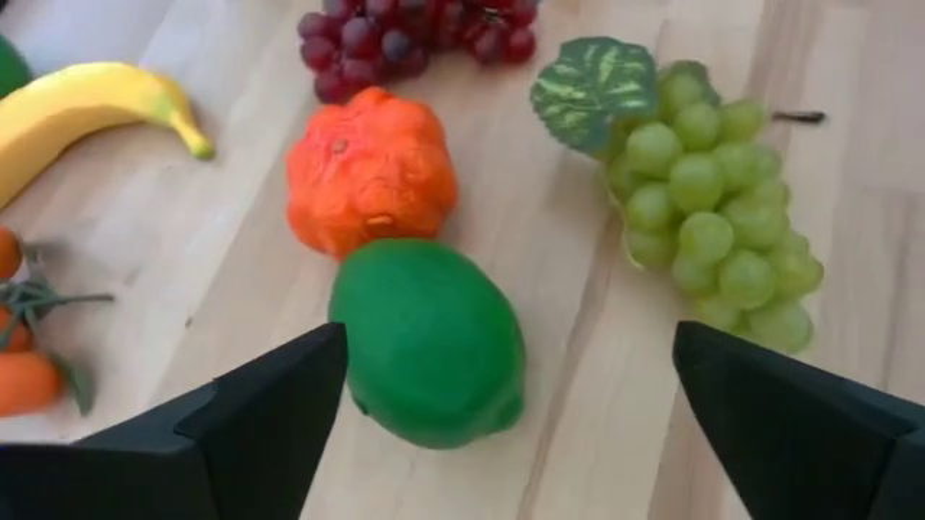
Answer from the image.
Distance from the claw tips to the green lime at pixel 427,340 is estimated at 5.5 cm.
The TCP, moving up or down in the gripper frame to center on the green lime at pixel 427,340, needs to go 2.3 cm down.
